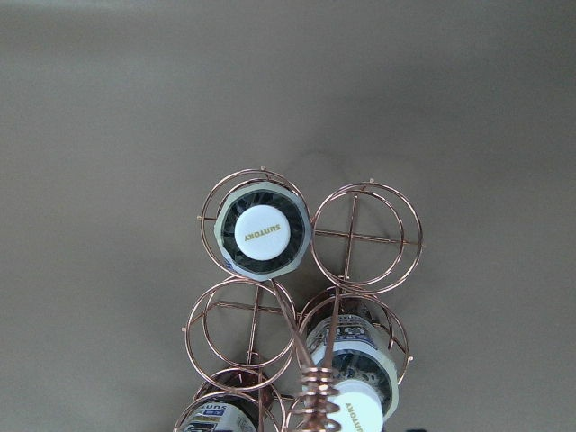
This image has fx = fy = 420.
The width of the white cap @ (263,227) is 3.3 cm.
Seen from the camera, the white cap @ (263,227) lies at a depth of 24.7 cm.
